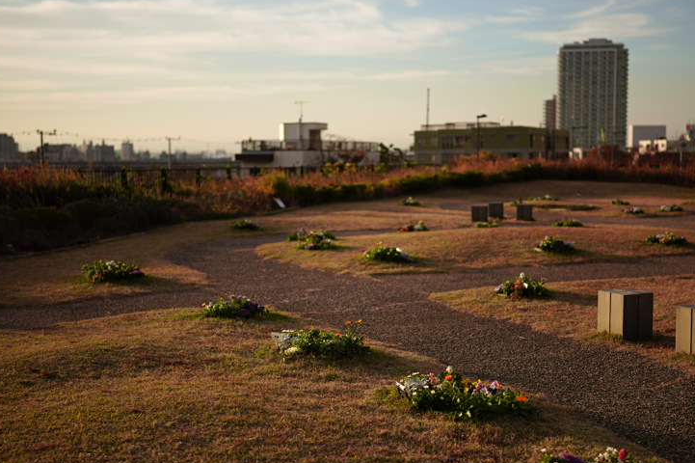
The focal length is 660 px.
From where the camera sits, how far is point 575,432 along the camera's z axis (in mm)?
4619

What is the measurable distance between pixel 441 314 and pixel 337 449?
447 centimetres

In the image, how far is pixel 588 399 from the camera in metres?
5.39

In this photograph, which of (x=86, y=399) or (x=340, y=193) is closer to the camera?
(x=86, y=399)

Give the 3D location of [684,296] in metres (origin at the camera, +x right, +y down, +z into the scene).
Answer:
(4.72, 0.91, 9.08)

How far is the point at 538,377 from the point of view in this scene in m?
5.97

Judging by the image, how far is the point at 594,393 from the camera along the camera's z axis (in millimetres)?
5554

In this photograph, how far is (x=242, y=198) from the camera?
2351cm

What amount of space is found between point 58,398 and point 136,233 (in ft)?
42.8

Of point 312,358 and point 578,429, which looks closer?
point 578,429

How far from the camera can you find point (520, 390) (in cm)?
561

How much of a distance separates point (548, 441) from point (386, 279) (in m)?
6.75

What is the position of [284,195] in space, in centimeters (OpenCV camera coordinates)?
(-235, -135, 2523)

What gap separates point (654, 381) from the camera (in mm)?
5808

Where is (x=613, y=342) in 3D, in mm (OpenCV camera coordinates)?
(2887, 1207, 7047)

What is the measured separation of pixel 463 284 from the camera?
34.9 ft

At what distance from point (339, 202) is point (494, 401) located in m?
22.1

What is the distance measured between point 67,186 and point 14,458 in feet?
51.2

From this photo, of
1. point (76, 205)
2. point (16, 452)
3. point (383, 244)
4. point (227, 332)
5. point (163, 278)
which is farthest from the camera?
point (76, 205)

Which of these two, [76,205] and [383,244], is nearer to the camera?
[383,244]

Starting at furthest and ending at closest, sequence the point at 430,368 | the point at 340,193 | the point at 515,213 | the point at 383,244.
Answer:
the point at 340,193 → the point at 515,213 → the point at 383,244 → the point at 430,368

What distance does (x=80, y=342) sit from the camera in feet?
22.1

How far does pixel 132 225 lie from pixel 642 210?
16555 millimetres
